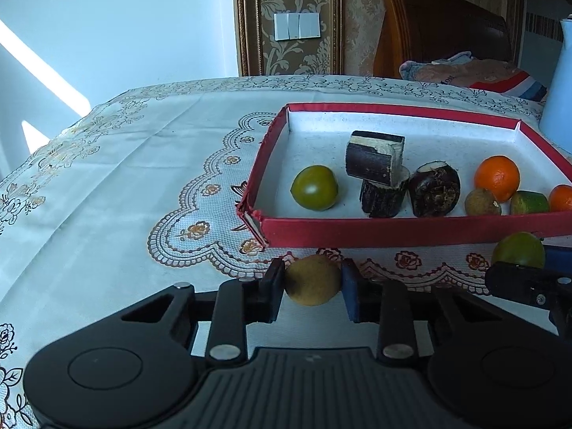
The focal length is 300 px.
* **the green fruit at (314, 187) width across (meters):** 0.034
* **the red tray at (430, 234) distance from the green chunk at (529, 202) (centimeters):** 9.4
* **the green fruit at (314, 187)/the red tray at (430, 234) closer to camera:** red tray
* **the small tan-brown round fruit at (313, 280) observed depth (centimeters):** 13.7
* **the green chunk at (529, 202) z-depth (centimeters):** 18.3
